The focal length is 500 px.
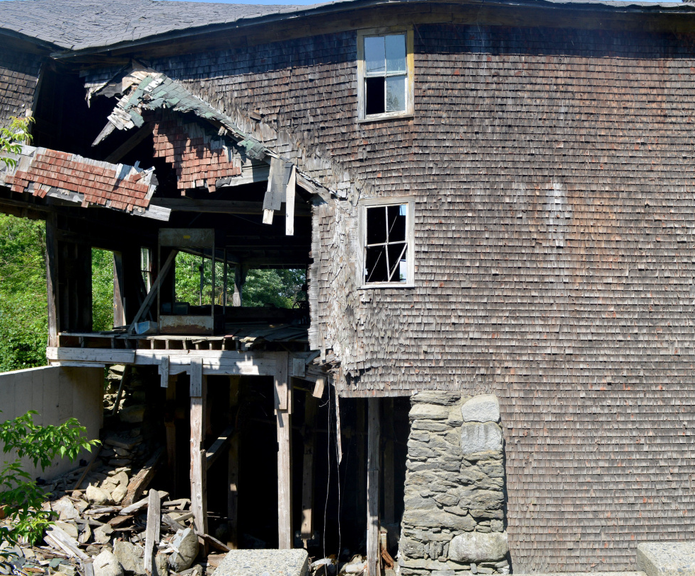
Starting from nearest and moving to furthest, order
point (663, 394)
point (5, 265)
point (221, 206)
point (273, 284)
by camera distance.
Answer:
point (663, 394)
point (221, 206)
point (5, 265)
point (273, 284)

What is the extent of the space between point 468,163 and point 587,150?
1.78 meters

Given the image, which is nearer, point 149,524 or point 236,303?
point 149,524

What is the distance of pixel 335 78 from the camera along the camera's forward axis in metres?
7.67

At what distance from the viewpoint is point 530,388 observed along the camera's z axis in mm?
7267

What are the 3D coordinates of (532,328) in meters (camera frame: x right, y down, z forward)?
(2.70, 0.59, 7.29)

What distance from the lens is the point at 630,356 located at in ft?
23.8

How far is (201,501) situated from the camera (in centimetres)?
908

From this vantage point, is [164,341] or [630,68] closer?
[630,68]

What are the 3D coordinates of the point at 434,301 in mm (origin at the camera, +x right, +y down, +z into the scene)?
(1278, 204, 7359)

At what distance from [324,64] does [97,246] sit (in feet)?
23.0

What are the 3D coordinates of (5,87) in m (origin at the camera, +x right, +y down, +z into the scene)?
(-5.98, -3.51, 8.75)

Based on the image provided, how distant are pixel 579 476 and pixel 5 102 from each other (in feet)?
36.6

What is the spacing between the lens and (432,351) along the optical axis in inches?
288

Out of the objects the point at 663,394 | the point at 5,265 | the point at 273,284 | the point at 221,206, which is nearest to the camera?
the point at 663,394

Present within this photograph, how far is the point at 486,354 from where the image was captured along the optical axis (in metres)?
7.27

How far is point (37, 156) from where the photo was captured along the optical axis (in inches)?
309

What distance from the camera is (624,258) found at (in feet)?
24.1

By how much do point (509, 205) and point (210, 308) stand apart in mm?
7587

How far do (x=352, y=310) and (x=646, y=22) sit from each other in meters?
6.08

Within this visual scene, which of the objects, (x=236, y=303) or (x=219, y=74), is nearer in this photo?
(x=219, y=74)

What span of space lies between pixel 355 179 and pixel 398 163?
2.24 feet

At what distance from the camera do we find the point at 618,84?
741 cm
